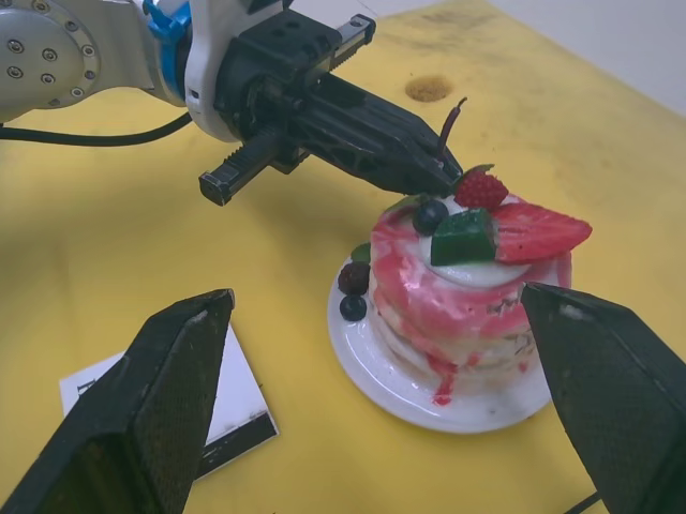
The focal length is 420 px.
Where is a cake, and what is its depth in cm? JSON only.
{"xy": [453, 259], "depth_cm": 15.5}
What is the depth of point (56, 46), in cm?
18.4
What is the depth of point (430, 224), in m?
0.163
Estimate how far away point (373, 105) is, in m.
0.178
